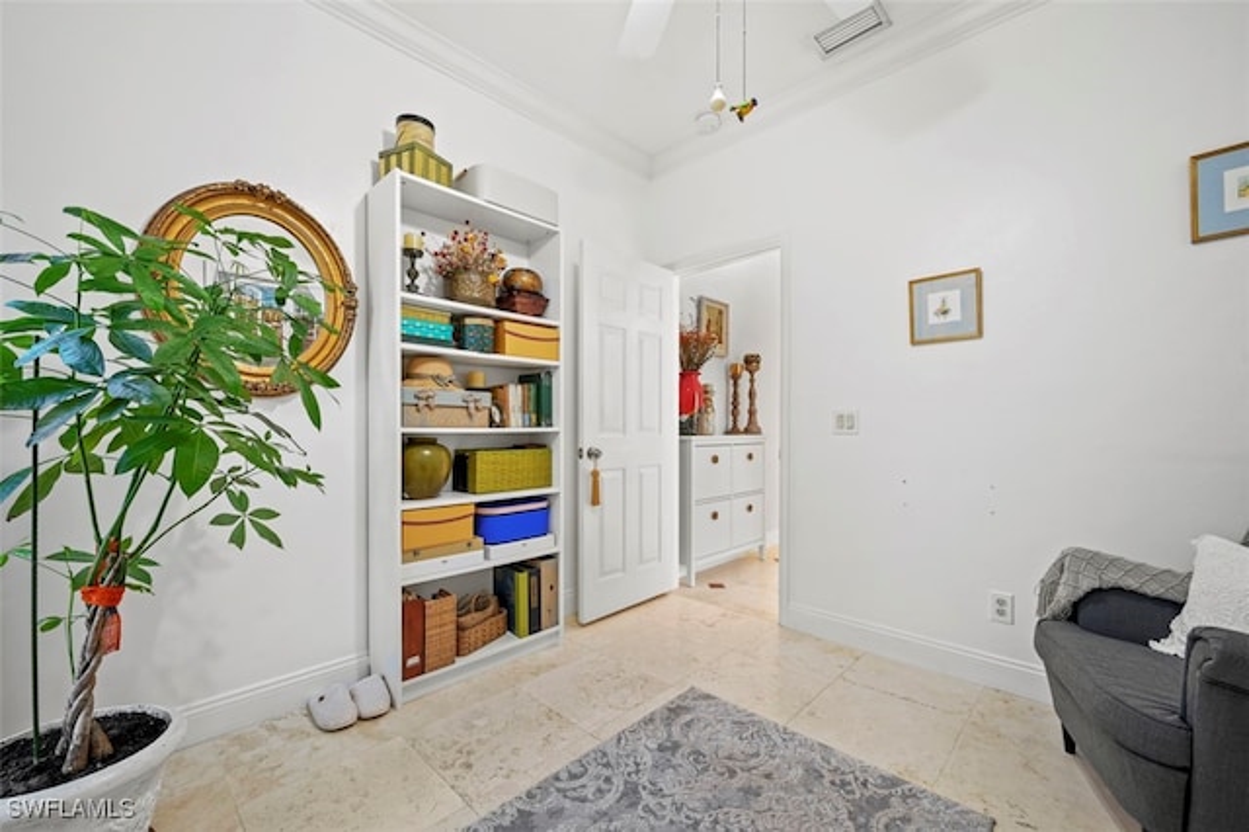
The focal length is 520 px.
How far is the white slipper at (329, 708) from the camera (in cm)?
187.8
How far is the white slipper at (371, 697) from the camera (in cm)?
195.7
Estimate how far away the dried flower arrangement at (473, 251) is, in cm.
232.7
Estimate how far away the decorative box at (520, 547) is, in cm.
245.3
